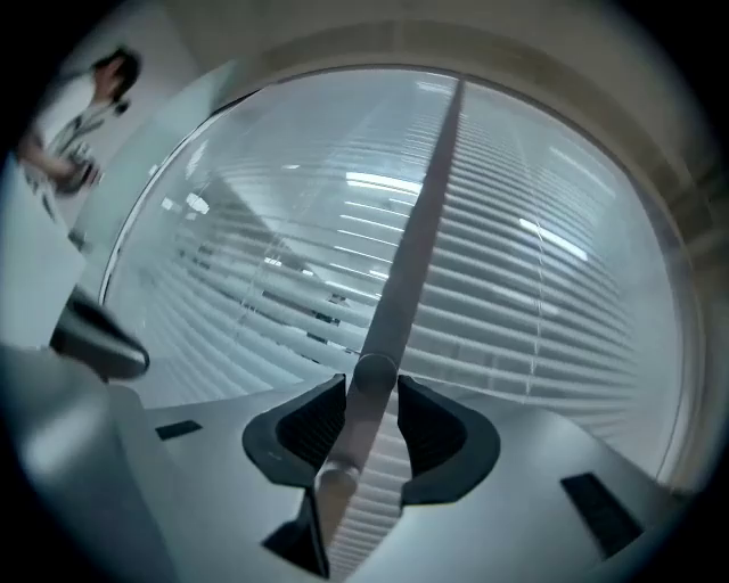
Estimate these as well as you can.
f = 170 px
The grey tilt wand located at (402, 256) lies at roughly 143 mm from the camera.
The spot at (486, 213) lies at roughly 156 mm from the camera.
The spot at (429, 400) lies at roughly 73 mm from the camera.
